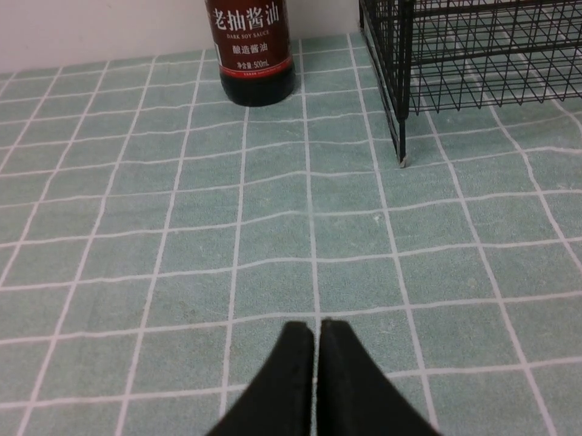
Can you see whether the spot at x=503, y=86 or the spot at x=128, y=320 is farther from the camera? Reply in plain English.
Out of the spot at x=503, y=86 and the spot at x=128, y=320, the one further from the camera is the spot at x=503, y=86.
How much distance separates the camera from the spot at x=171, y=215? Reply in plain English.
The spot at x=171, y=215 has a depth from the camera of 37.2 centimeters.
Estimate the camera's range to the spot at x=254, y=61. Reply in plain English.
The spot at x=254, y=61 is at a depth of 44.7 centimeters.
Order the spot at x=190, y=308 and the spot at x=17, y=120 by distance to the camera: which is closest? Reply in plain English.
In the comparison between the spot at x=190, y=308 and the spot at x=17, y=120, the closer to the camera is the spot at x=190, y=308.
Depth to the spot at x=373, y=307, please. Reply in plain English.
Seen from the camera, the spot at x=373, y=307 lies at a depth of 29.6 centimeters.
